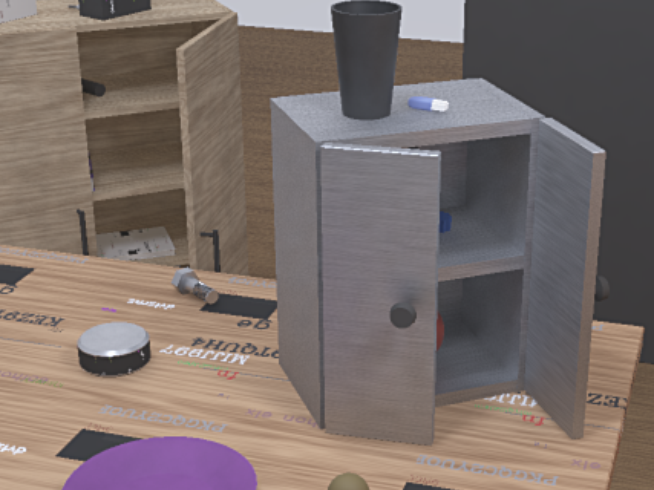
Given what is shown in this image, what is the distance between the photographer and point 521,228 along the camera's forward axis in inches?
54.90

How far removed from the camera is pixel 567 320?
1333 millimetres

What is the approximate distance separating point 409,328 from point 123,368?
0.388 m

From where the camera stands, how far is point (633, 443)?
2.606m

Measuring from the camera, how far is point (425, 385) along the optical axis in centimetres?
132.8

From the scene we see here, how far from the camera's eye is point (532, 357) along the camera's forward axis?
1.431 metres

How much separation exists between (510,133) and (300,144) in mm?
223

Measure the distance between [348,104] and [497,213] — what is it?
238 mm

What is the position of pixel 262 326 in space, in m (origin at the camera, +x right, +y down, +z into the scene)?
(-0.083, 0.106, 1.632)

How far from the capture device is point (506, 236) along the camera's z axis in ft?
4.712

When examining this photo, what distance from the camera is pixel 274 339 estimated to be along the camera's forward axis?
5.249 feet

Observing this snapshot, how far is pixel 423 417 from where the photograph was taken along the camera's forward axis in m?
1.343

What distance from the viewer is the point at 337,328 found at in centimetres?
132.9

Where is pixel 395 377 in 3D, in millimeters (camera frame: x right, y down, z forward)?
(73, 140, 1333)

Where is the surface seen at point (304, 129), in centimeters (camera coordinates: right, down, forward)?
(-2.3, -11.9, 130.4)
